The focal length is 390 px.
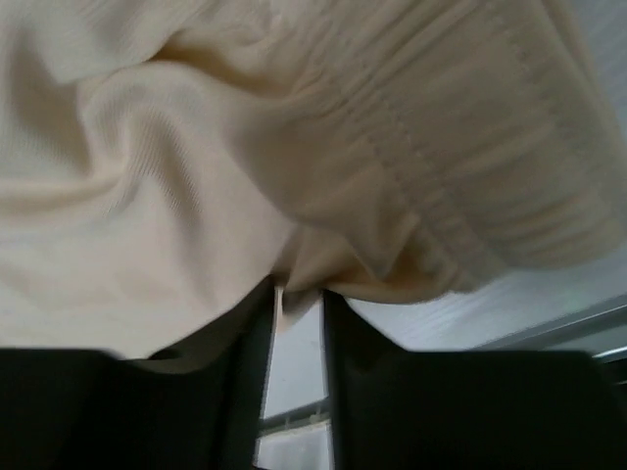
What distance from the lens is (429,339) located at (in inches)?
7.19

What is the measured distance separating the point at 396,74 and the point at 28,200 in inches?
5.02

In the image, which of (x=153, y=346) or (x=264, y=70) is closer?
(x=264, y=70)

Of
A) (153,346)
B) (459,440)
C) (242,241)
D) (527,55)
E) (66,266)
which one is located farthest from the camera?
(153,346)

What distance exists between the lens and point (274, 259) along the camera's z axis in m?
0.14

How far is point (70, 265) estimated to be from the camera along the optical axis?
16.0 centimetres

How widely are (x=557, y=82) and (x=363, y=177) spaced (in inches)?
1.88

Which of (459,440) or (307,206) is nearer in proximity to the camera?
(459,440)

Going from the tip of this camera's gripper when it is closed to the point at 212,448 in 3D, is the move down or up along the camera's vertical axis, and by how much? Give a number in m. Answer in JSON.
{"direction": "down", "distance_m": 0.020}

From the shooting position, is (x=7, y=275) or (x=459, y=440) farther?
(x=7, y=275)

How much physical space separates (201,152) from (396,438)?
91 mm

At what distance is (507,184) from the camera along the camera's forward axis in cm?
9.8

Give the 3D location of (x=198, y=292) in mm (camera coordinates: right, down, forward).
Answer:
(-49, 22, 162)

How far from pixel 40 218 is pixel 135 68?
7.8 centimetres

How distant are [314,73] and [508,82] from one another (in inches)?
1.63

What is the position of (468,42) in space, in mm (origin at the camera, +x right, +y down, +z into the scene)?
(31, -39, 75)

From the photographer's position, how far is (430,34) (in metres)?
0.07

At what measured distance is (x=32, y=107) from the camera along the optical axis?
0.332 feet

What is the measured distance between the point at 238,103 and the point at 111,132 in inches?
1.58

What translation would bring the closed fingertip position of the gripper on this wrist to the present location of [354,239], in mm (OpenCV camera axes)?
(19, -17, -33)

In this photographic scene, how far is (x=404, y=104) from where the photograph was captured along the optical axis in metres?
0.09

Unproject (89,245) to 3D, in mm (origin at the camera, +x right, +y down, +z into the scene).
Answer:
(-86, 2, 146)

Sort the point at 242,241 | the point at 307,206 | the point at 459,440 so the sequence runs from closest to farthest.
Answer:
the point at 459,440, the point at 307,206, the point at 242,241

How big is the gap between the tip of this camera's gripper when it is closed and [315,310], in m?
0.03

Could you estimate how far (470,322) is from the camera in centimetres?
16.4

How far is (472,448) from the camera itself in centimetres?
2.9

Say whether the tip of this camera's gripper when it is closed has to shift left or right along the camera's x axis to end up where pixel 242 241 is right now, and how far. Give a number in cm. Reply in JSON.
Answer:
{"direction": "left", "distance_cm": 1.8}
